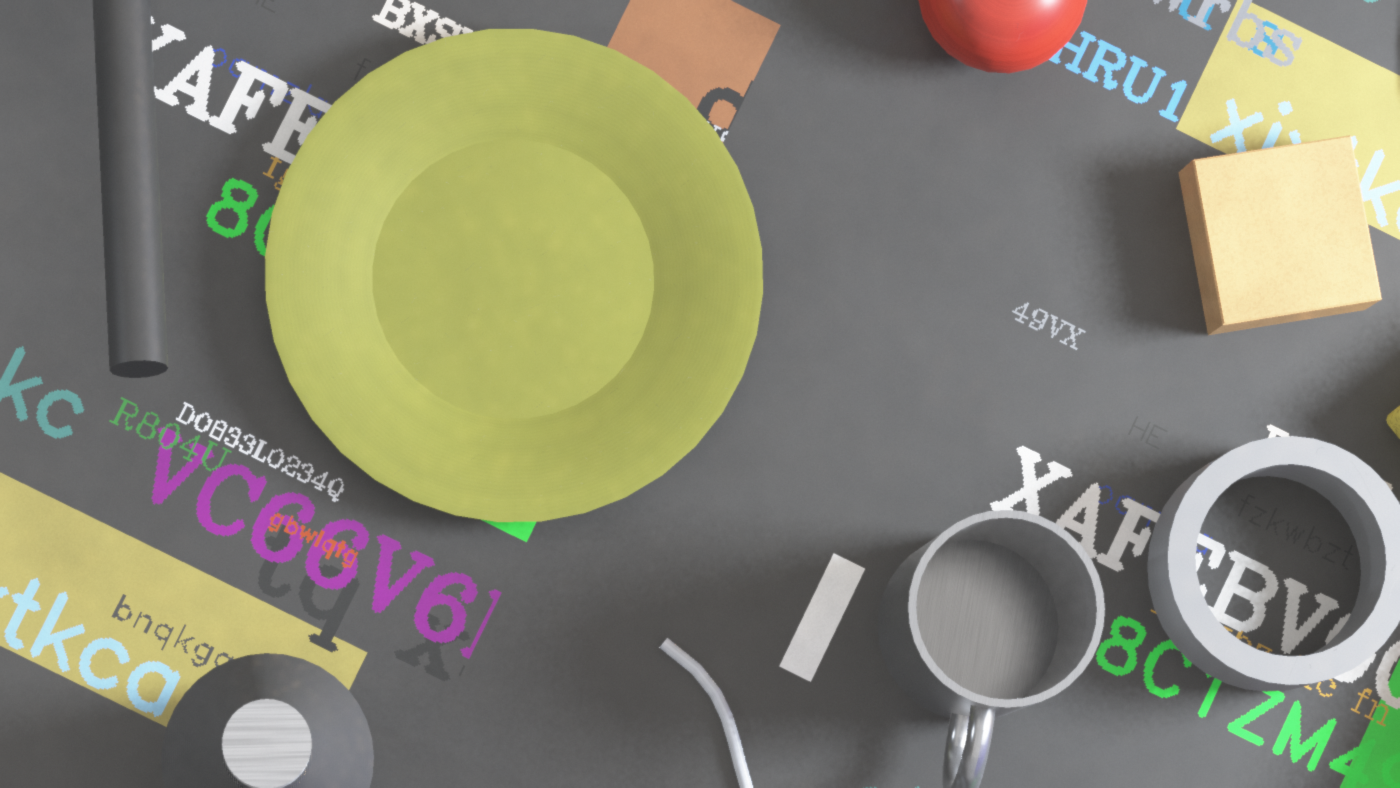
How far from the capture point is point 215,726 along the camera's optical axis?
5.906 ft

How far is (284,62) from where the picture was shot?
2058mm

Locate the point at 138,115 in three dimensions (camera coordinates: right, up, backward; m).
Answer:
(-0.213, 0.105, -1.944)

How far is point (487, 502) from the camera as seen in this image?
202.8cm

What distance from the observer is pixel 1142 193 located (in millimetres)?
2080

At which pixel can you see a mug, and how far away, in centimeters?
(989,626), 205.1 centimeters

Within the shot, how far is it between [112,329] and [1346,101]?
521 millimetres

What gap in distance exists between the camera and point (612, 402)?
204.6 centimetres

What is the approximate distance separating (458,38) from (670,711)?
28.1 centimetres

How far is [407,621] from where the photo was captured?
6.681ft

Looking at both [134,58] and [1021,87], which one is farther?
[1021,87]

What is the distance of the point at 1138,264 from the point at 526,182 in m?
0.25

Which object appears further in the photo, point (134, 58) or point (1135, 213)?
point (1135, 213)

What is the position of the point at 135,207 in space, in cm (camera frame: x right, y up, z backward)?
(-21.2, 7.0, -193.2)

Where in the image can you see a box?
[1279, 235]

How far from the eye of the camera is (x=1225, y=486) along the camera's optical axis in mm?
2021

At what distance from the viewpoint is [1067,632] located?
2.03 m

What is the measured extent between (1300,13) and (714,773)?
15.44 inches
